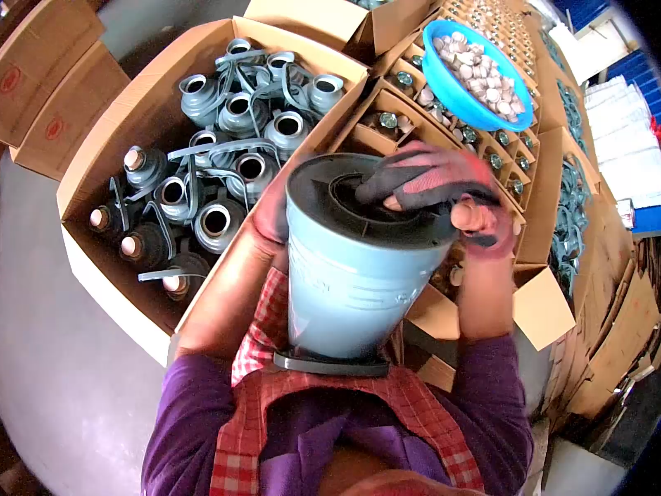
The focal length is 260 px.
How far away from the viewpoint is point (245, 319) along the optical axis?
0.992 feet

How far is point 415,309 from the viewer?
65.7cm

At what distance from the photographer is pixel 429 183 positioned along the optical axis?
6.47 inches

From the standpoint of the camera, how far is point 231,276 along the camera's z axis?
0.932 feet

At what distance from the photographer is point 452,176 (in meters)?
0.163

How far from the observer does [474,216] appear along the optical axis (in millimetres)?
155

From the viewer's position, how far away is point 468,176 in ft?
0.530

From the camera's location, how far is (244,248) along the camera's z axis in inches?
11.41
